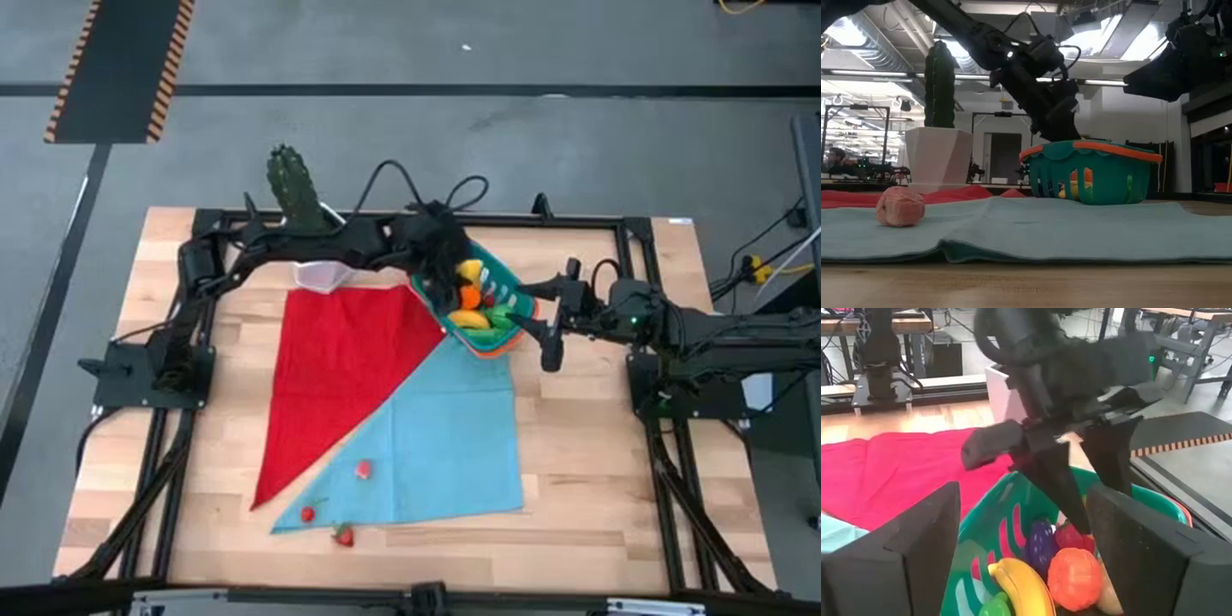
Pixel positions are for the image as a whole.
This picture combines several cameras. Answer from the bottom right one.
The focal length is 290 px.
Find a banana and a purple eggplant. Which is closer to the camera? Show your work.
Banana: at (1018, 585), depth ≈ 25.7 cm
Purple eggplant: at (1041, 541), depth ≈ 30.0 cm
Depths: 25.7 < 30.0
Answer: banana
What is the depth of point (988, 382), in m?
0.472
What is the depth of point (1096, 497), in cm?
9.9
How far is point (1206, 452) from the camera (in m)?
2.202
